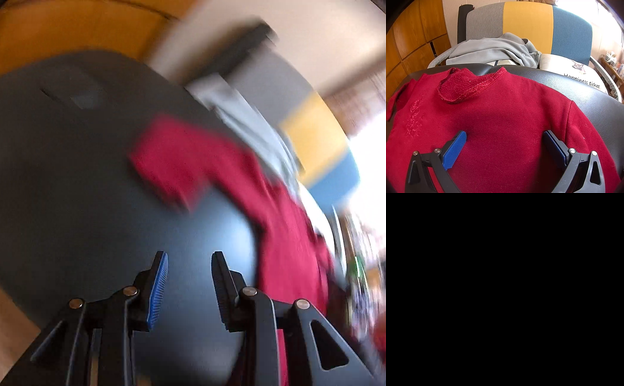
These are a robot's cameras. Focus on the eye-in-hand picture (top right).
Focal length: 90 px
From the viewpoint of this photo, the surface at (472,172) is 3.3 in away.
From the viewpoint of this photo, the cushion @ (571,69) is 14.6 in away.
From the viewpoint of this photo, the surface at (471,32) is 24.3 in away.
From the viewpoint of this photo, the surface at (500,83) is 6.6 in away.
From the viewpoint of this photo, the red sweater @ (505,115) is 5.1 in away.
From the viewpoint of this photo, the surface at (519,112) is 5.2 in away.
